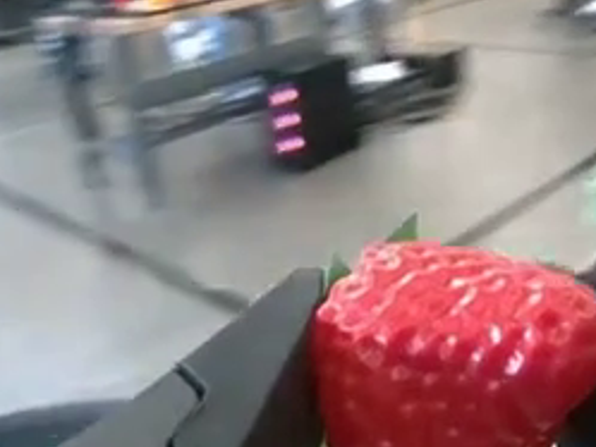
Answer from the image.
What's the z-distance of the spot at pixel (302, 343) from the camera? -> 8.5 centimetres.
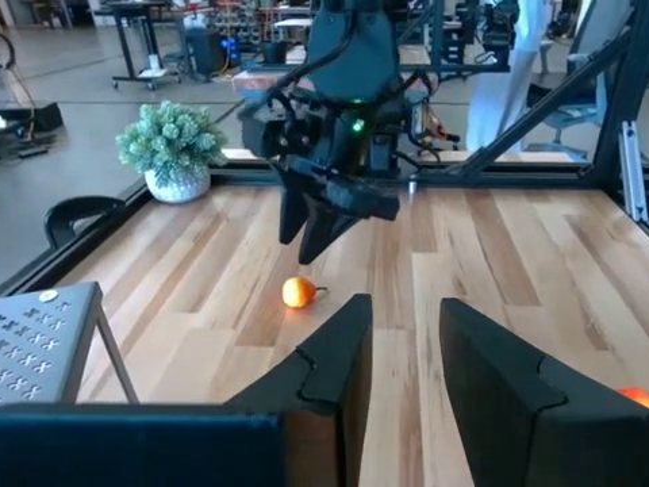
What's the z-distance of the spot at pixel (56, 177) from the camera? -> 338.5 centimetres.
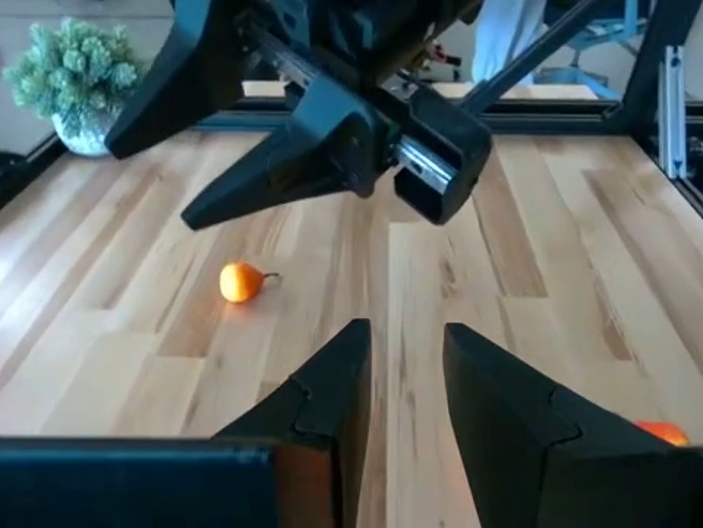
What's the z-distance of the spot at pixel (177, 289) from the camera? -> 40.6 centimetres.
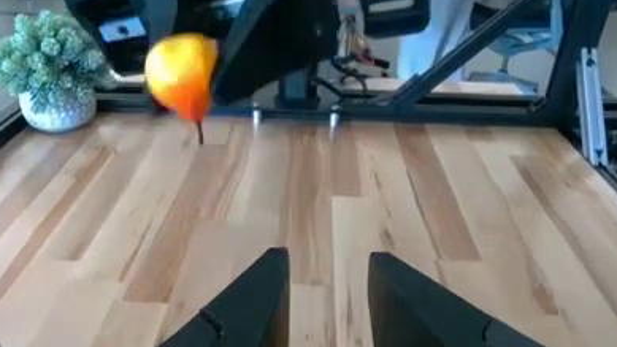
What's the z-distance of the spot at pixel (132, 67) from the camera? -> 30.1 centimetres.
